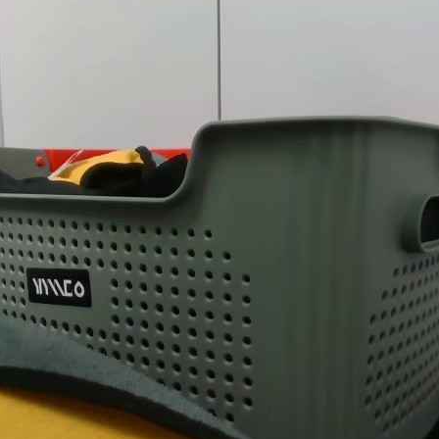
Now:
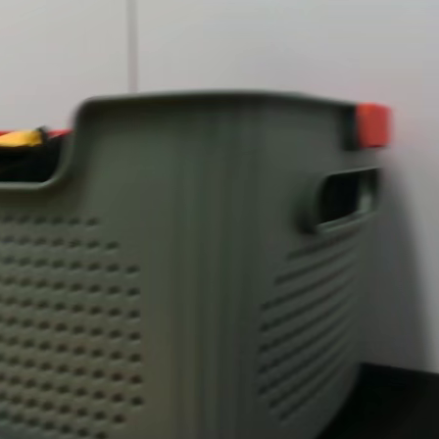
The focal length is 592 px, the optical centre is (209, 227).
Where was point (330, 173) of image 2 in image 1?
[431, 195]
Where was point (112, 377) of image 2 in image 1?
[223, 378]
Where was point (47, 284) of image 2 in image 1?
[163, 289]
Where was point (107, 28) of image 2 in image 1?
[199, 54]
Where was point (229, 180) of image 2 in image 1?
[343, 197]
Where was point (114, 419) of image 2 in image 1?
[225, 417]
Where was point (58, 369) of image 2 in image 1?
[169, 369]
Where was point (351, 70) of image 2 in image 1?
out of view
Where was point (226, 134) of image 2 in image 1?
[342, 154]
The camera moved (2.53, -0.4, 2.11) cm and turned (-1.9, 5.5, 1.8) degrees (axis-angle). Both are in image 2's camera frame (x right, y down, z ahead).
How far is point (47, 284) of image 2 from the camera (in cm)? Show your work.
Match in image 1: (163, 289)
Lens distortion: small
Without the rotation = (163, 289) rotated by (1.9, -5.5, -1.8) degrees = (107, 272)
Parallax in x = 107 - 47 = 60 px
Pixels from centre = 107 - 209 = -102 px
Depth = (focal length * move right - pixels from centre * move ahead) / parallax = (592 * 2.53 - (-102) * 2.11) / 60 = (1497.76 - (-215.22)) / 60 = 1712.98 / 60 = 28.5 cm
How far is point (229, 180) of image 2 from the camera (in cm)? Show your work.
Match in image 1: (343, 197)
Lens distortion: small
Without the rotation = (343, 197) rotated by (1.9, -5.5, -1.8) degrees = (283, 175)
Parallax in x = 283 - 229 = 54 px
Pixels from centre = 283 - 209 = 74 px
Depth = (focal length * move right - pixels from centre * move ahead) / parallax = (592 * 2.53 - 74 * 2.11) / 54 = (1497.76 - 156.14) / 54 = 1341.62 / 54 = 24.8 cm
